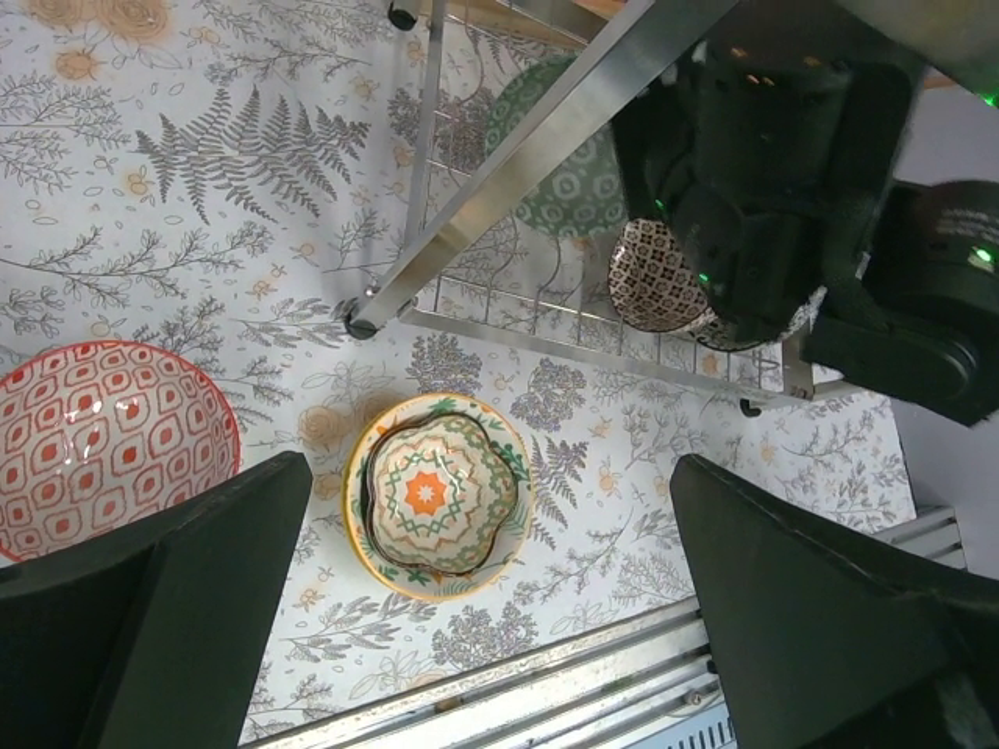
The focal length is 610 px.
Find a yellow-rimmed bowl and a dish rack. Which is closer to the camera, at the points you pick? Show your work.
Yellow-rimmed bowl: at (417, 584), depth ~ 35.4 cm
Dish rack: at (473, 273), depth ~ 47.7 cm
Compare the depths: 35.4 < 47.7
Closer to the camera: yellow-rimmed bowl
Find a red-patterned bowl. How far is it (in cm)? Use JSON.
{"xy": [116, 429], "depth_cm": 34.0}
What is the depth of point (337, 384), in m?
0.413
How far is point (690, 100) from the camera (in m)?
0.283
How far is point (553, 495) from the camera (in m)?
0.474
